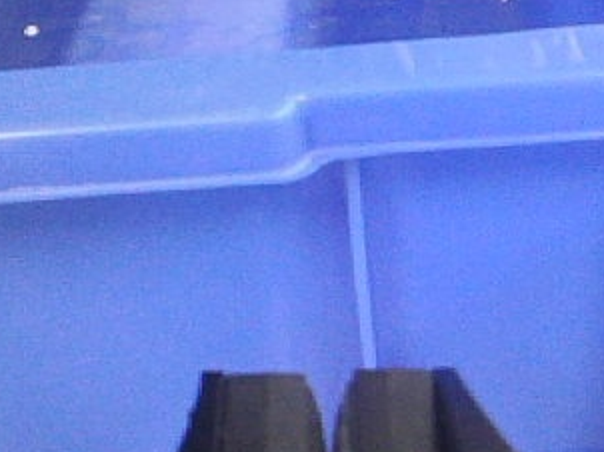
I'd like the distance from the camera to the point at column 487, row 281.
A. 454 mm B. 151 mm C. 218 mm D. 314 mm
C
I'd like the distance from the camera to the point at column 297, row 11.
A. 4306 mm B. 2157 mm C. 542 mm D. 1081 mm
C
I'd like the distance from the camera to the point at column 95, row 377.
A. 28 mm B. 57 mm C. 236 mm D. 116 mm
C
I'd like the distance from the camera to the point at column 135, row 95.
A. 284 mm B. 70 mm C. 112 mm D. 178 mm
D
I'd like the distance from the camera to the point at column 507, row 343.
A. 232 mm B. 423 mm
A
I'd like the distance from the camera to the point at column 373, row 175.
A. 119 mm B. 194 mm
B
